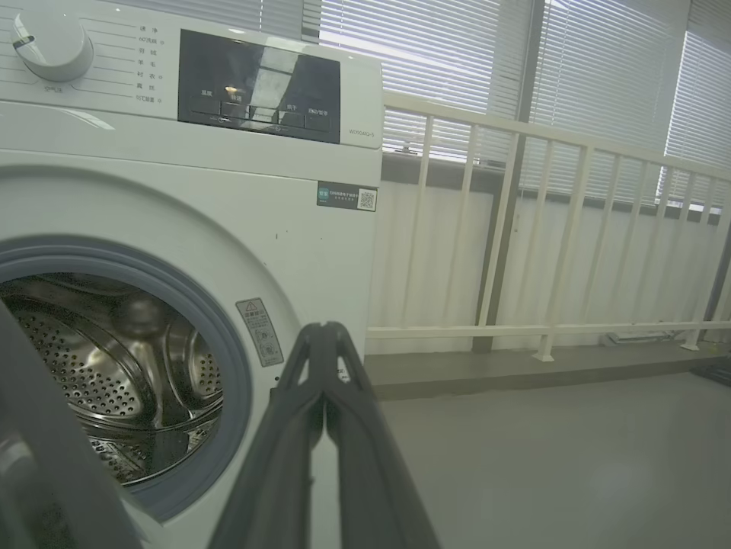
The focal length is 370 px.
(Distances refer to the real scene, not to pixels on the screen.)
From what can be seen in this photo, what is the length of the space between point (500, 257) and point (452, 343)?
0.418m

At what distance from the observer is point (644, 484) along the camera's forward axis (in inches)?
39.38

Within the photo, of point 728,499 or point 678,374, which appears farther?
point 678,374

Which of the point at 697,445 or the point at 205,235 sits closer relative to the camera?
the point at 205,235

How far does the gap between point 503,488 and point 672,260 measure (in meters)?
1.442

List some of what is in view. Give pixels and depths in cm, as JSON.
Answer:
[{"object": "white railing", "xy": [571, 229], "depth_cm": 144.3}]

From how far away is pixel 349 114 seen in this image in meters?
0.364

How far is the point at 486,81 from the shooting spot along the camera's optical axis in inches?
55.21

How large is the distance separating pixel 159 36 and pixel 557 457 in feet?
4.194

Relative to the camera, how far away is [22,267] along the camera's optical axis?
27.8 centimetres

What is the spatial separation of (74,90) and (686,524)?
1332 mm

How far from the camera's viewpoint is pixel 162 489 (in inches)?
15.24

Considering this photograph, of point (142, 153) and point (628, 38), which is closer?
point (142, 153)

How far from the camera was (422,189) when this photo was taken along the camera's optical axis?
1271 millimetres

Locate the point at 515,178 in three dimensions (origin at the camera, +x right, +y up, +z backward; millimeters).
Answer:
(533, 340, -1374)

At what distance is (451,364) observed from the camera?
1496mm

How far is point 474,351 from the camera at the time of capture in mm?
1671

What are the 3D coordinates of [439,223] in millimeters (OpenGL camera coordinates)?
(266, 180, -1372)
